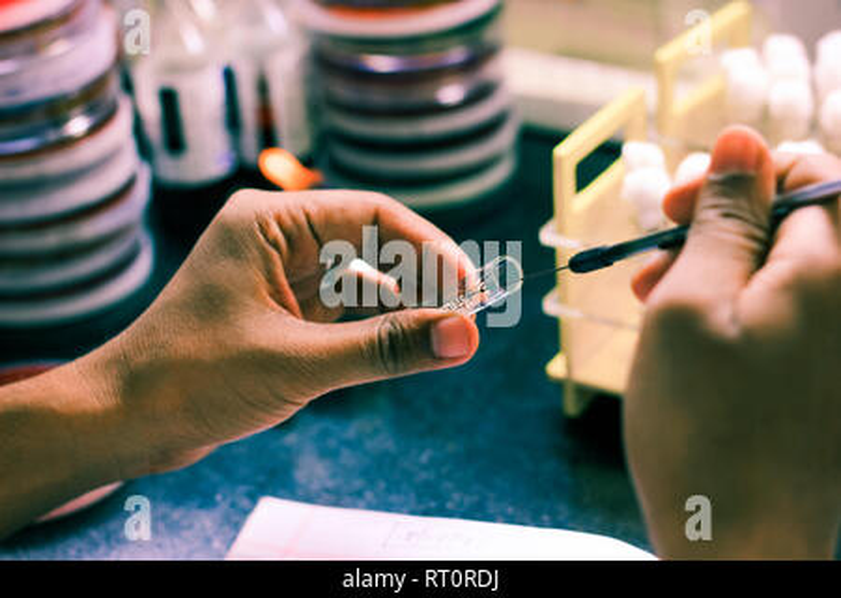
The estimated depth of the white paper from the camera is 74 cm.
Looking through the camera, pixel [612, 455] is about 83 cm away.
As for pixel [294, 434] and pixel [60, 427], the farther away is pixel [294, 434].
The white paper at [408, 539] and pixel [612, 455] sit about 14 cm from each other.
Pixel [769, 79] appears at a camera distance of 85 cm.
